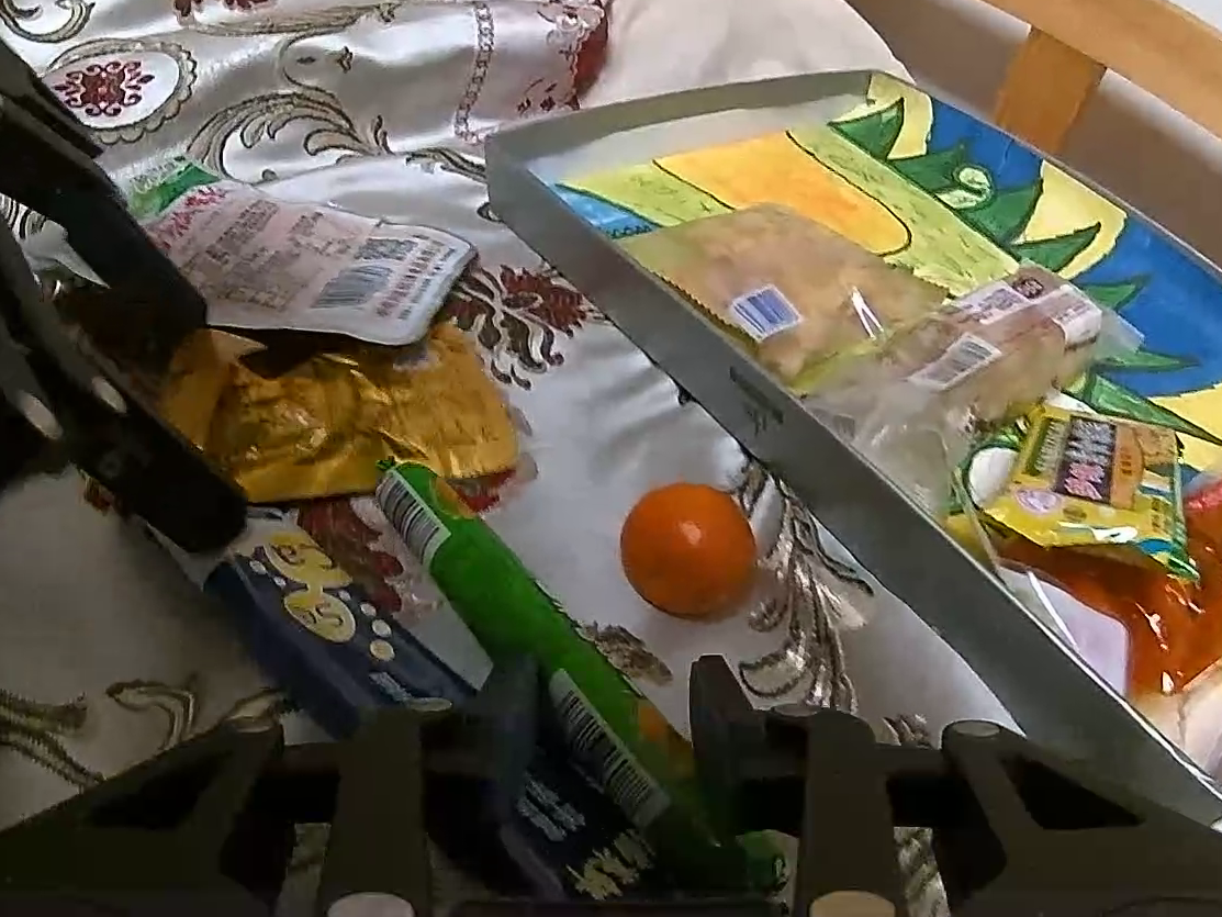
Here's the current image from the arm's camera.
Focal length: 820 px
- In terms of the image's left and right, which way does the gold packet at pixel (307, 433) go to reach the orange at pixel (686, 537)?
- right
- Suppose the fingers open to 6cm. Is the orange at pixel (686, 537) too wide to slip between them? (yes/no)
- no
